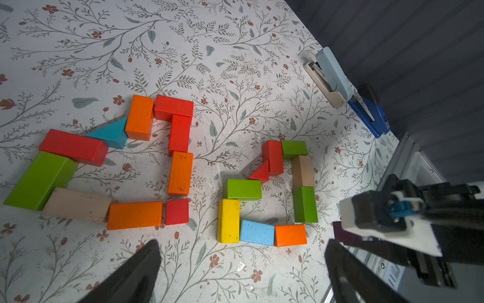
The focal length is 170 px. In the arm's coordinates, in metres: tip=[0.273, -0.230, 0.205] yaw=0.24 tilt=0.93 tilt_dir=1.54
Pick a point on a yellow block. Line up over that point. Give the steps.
Yellow block: pixel (229, 206)
Where the gripper would land: (199, 236)
Error right in the picture ≈ 0.038 m
Error up in the picture ≈ 0.039 m
Picture right, in the arm's axes = (cos(yaw), sin(yaw)) = (cos(0.24), sin(0.24)) = (0.971, 0.238)
Picture up, in the arm's axes = (-sin(yaw), cos(yaw)) = (-0.238, 0.971)
Move = error right * picture right + error up * picture up = 0.038 * (0.971, 0.238) + 0.039 * (-0.238, 0.971) = (0.028, 0.047) m
New position = tip + move = (0.273, -0.230) + (0.028, 0.047) = (0.301, -0.183) m
Length of the move = sqrt(0.028^2 + 0.047^2) = 0.055 m
Lined up to begin with (within 0.02 m)? 0.055 >= 0.02, so no
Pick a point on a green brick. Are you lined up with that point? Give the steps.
Green brick: pixel (303, 194)
Where the gripper would land: (199, 236)
Error right in the picture ≈ 0.181 m
Error up in the picture ≈ 0.066 m
Picture right, in the arm's axes = (cos(yaw), sin(yaw)) = (cos(0.24), sin(0.24)) = (0.971, 0.238)
Picture up, in the arm's axes = (-sin(yaw), cos(yaw)) = (-0.238, 0.971)
Move = error right * picture right + error up * picture up = 0.181 * (0.971, 0.238) + 0.066 * (-0.238, 0.971) = (0.160, 0.107) m
New position = tip + move = (0.273, -0.230) + (0.160, 0.107) = (0.433, -0.123) m
Length of the move = sqrt(0.160^2 + 0.107^2) = 0.192 m
Lined up (within 0.02 m)? 0.192 >= 0.02, so no
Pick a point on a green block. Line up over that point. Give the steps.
Green block: pixel (239, 190)
Where the gripper would land: (199, 236)
Error right in the picture ≈ 0.054 m
Error up in the picture ≈ 0.064 m
Picture right, in the arm's axes = (cos(yaw), sin(yaw)) = (cos(0.24), sin(0.24)) = (0.971, 0.238)
Picture up, in the arm's axes = (-sin(yaw), cos(yaw)) = (-0.238, 0.971)
Move = error right * picture right + error up * picture up = 0.054 * (0.971, 0.238) + 0.064 * (-0.238, 0.971) = (0.037, 0.075) m
New position = tip + move = (0.273, -0.230) + (0.037, 0.075) = (0.310, -0.155) m
Length of the move = sqrt(0.037^2 + 0.075^2) = 0.084 m
Lined up to begin with (within 0.02 m)? 0.084 >= 0.02, so no
